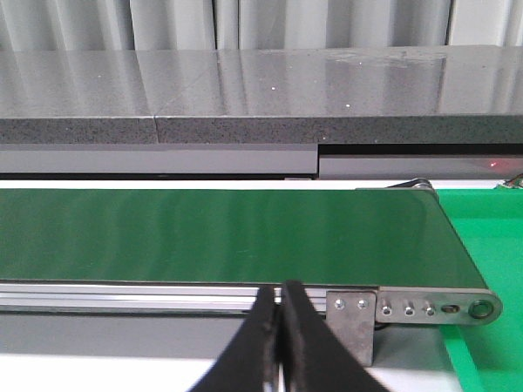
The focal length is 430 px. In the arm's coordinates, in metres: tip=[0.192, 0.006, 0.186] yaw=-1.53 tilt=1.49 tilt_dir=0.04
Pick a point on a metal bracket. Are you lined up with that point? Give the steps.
Metal bracket: at (349, 309)
Going straight down, the gripper lands: below the image
Error right in the image ≈ 0.046 m
Error up in the image ≈ 0.144 m
Image right, in the arm's axes = (cos(yaw), sin(yaw)) = (cos(-1.53), sin(-1.53)) = (0.041, -0.999)
Image up, in the arm's axes = (-sin(yaw), cos(yaw)) = (0.999, 0.041)
Move = error right × image right + error up × image up = 0.046 × (0.041, -0.999) + 0.144 × (0.999, 0.041) = (0.146, -0.040) m
Target = tip + move = (0.192, 0.006) + (0.146, -0.040) = (0.338, -0.034) m
Distance to move = √(0.146² + (-0.040)²) = 0.151 m
Lined up (within 0.02 m)? 0.151 ≥ 0.02, so no
